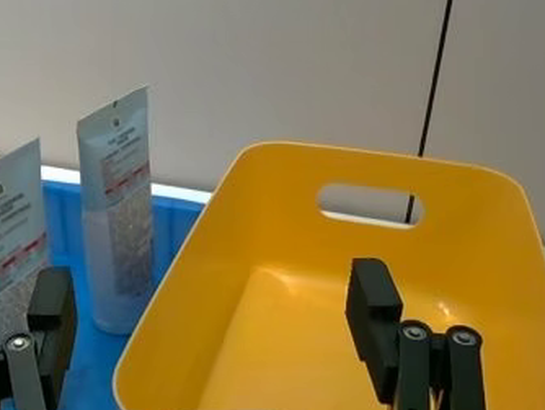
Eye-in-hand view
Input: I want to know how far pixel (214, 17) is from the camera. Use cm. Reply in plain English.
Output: It's 58.3 cm away.
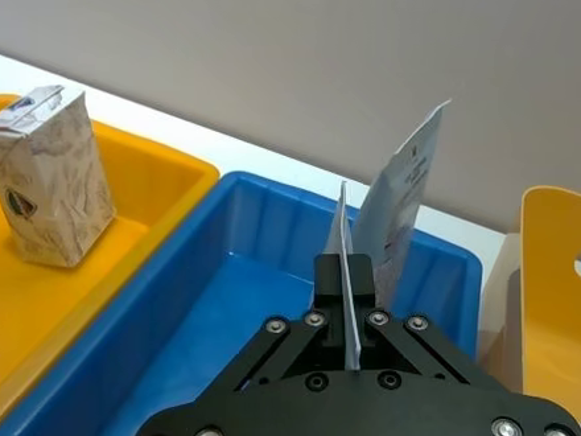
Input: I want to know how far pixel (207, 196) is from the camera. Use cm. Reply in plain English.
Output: It's 34.0 cm away.
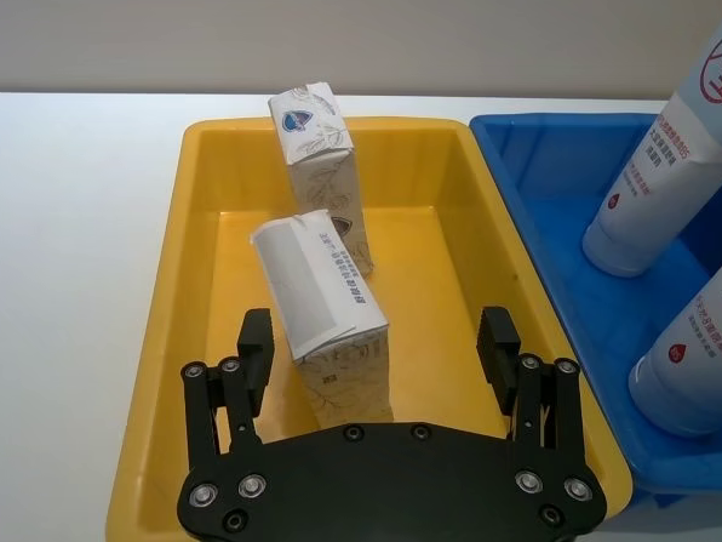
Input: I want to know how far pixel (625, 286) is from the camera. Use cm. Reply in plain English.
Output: It's 32.9 cm away.
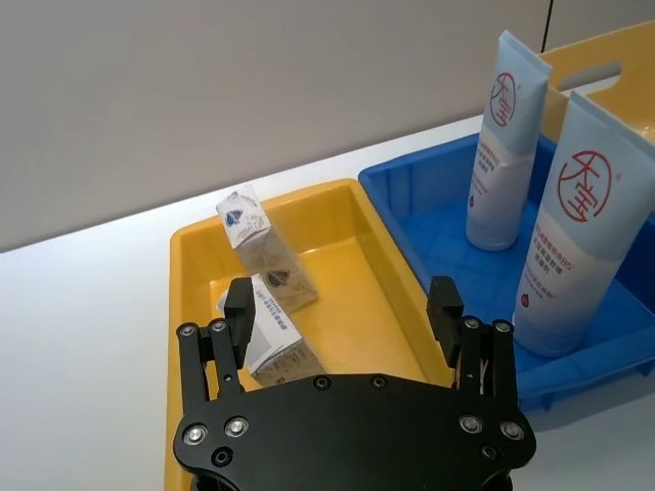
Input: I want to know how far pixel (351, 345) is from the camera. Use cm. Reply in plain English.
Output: It's 33.7 cm away.
